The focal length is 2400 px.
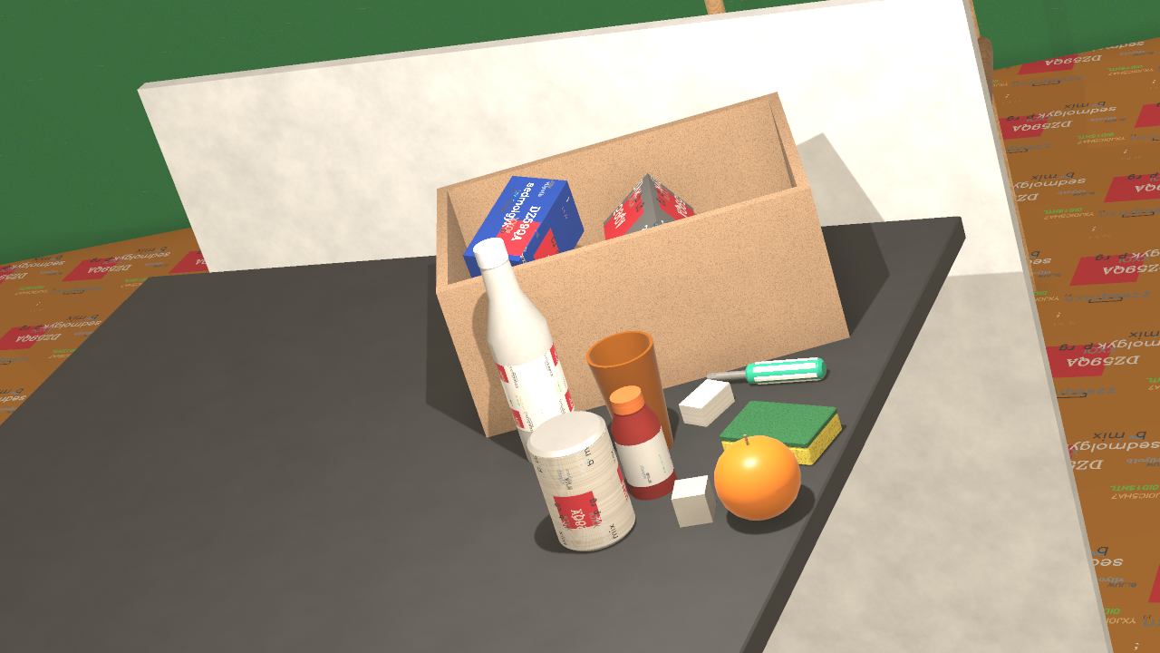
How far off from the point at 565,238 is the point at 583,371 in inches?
5.78

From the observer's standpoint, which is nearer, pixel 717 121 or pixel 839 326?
pixel 839 326

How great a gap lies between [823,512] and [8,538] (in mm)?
903

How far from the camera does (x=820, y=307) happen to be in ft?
7.83

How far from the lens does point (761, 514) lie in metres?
2.13

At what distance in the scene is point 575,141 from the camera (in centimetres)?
286.4

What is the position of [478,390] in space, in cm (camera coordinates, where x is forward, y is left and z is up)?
(240.9, 10.2, -6.4)

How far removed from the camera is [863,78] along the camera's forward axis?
2.68m

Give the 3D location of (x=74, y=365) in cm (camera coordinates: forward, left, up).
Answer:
(288.0, 60.6, -4.6)

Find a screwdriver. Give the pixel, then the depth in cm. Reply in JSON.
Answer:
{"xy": [778, 371], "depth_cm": 235.1}

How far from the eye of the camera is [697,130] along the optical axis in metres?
2.56

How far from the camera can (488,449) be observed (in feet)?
7.91

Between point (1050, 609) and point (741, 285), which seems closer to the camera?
point (741, 285)

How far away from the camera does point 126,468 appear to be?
8.535ft

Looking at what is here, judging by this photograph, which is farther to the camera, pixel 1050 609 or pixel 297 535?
pixel 1050 609

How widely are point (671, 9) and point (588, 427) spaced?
276.4 centimetres

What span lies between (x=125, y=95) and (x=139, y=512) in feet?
9.02

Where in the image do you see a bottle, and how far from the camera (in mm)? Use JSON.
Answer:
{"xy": [641, 445], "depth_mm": 2212}

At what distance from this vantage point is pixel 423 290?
2.79 metres
